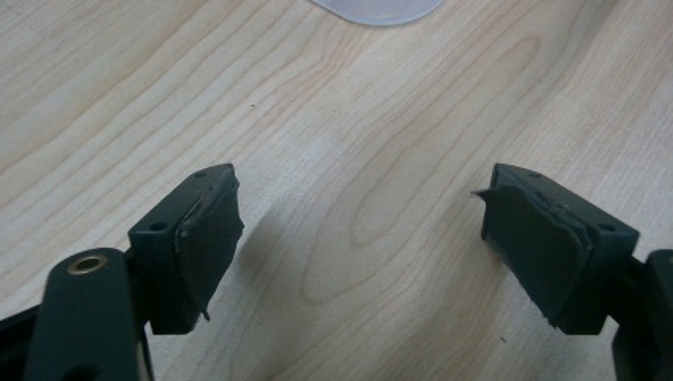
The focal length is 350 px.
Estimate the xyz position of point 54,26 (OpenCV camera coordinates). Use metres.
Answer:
(-0.123, -0.072, 0.149)

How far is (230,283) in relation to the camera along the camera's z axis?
0.103 meters

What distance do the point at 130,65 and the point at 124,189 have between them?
0.055 m

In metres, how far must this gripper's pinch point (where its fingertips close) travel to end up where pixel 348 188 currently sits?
0.007

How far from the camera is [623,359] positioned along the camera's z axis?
60 mm

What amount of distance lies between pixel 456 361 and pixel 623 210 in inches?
2.68

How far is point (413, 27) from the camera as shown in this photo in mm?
134

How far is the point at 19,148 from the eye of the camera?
0.127m

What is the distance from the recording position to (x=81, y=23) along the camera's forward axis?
14.9cm

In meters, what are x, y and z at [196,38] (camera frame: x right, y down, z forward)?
(-0.058, -0.062, 0.141)

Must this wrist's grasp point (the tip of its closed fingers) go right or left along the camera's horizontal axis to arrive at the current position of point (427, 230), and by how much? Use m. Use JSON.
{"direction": "right", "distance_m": 0.018}

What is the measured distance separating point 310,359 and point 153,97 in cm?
11.0

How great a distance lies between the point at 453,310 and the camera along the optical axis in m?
0.096

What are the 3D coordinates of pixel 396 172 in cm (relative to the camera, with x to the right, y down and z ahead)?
(1.9, -0.6, 11.3)

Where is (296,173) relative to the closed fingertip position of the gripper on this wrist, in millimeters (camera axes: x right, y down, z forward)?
(-23, -8, 3)

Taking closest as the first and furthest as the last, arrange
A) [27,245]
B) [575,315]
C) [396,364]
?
[575,315]
[396,364]
[27,245]

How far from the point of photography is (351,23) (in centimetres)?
13.7

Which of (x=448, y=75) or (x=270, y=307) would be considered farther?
(x=448, y=75)

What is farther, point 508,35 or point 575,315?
point 508,35

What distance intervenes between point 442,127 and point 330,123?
38mm

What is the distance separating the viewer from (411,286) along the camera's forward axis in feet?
0.326

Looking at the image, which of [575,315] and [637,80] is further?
[637,80]

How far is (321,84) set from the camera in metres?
0.127

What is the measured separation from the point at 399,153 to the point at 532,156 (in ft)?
0.141

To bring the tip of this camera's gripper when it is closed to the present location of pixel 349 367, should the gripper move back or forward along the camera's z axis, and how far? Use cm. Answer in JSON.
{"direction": "back", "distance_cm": 1.9}

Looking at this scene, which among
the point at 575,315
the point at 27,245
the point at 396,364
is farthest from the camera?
the point at 27,245

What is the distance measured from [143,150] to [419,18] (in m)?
0.116
